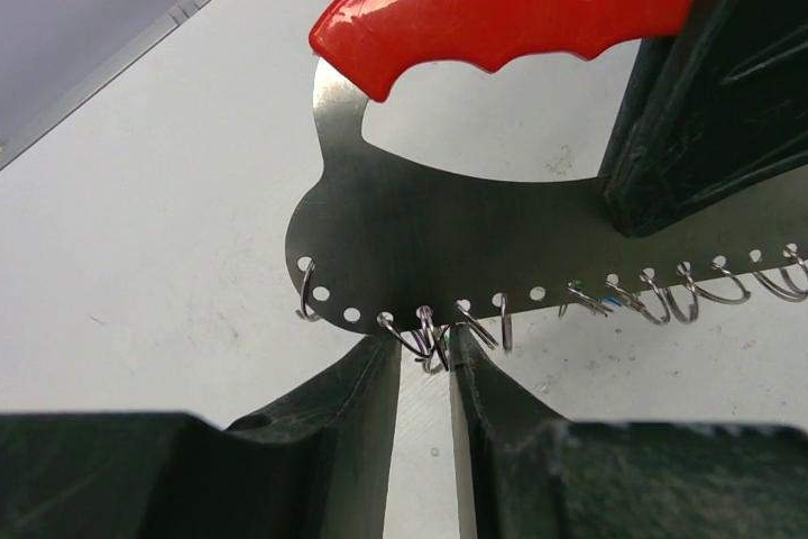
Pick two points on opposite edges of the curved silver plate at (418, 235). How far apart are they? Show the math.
True span ≈ 12.8 cm
Edge pixels: (308, 192), (788, 262)
Span in the image = √((788 - 308)² + (262 - 192)²) = 485 px
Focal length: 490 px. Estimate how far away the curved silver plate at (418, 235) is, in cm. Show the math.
Distance from the camera = focal length · true span / span in the image = 490 · 12.8 / 485 = 12.9 cm
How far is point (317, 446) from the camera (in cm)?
5.3
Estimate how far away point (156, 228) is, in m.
0.434
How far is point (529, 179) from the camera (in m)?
0.395
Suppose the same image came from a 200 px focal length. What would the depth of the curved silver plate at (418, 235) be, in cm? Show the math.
Distance from the camera = focal length · true span / span in the image = 200 · 12.8 / 485 = 5.3 cm
